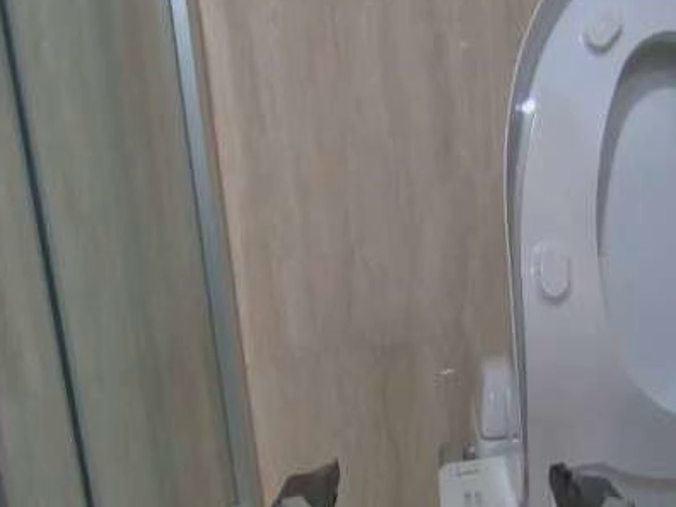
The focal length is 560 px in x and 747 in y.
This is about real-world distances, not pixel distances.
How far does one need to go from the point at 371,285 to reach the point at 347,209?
9.9 centimetres

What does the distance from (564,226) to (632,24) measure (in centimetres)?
19.7

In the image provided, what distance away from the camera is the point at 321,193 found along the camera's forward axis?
2.930ft

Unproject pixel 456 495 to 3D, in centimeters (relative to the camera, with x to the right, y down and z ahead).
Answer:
(12.1, 18.8, 54.8)

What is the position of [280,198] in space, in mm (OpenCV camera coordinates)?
(-88, -63, 902)

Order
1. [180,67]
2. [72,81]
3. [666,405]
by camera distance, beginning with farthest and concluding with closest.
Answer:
[180,67] → [72,81] → [666,405]

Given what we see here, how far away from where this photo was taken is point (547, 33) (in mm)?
614

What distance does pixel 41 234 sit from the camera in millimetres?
604

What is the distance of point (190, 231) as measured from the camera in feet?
2.68

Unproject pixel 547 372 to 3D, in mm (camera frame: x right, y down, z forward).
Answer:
(207, 89, 522)

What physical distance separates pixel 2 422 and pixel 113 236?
0.803 feet

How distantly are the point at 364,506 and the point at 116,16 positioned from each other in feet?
2.11

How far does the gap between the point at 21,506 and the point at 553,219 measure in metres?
0.56

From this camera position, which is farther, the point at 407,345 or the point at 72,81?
the point at 407,345

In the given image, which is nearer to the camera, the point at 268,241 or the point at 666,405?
the point at 666,405

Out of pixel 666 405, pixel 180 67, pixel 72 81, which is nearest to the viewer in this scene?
pixel 666 405

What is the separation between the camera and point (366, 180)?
883mm

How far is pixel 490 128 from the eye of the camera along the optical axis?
2.811 feet

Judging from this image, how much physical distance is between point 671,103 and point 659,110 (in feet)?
0.05

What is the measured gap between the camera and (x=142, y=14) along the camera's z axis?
796mm

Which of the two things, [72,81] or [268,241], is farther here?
[268,241]

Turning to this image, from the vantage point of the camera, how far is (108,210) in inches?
29.10

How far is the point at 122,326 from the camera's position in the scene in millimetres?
752
